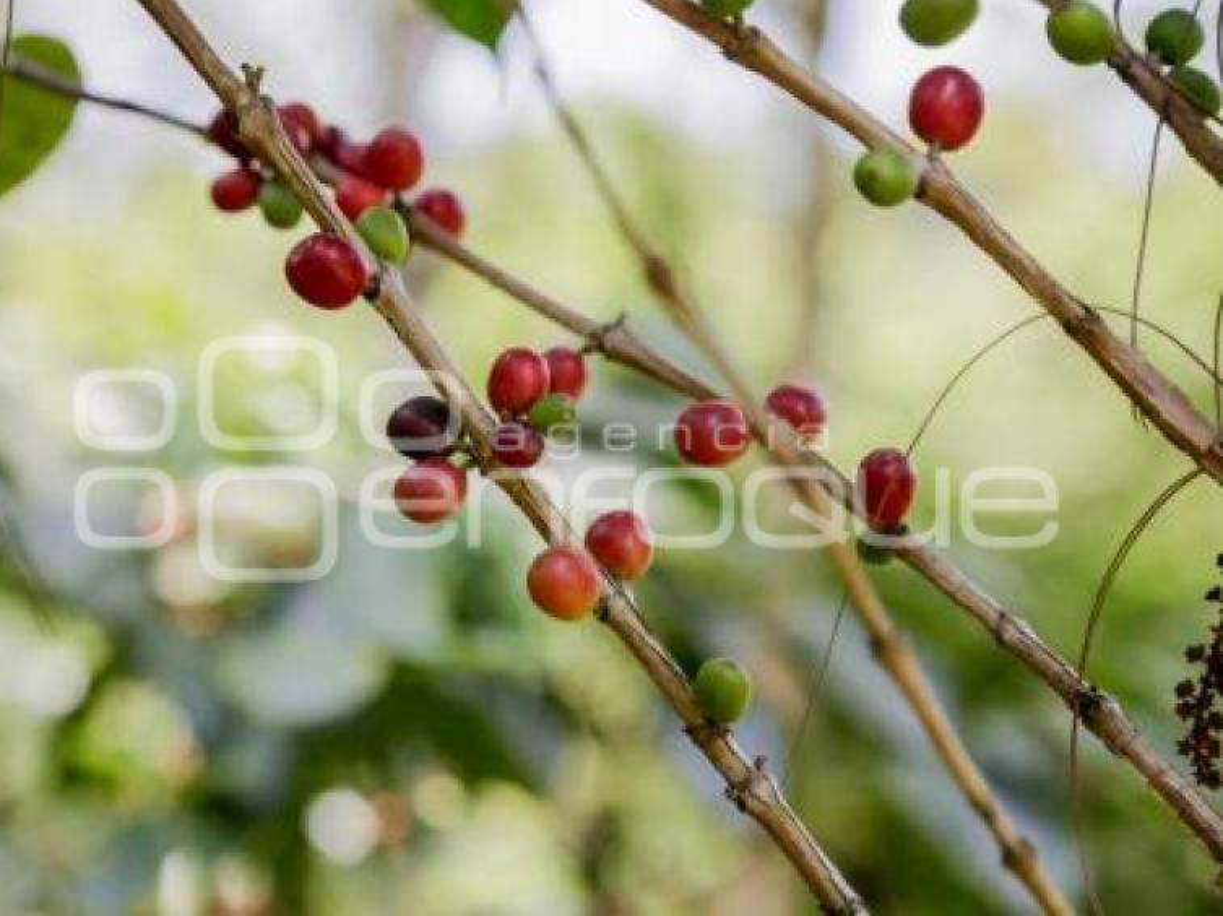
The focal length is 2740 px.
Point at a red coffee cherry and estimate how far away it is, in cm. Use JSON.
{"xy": [946, 108], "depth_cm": 46.6}
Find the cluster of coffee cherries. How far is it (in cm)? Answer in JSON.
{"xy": [354, 197], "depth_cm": 52.4}
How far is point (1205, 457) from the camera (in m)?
0.434
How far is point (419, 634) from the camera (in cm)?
84.1
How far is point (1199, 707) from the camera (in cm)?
45.8
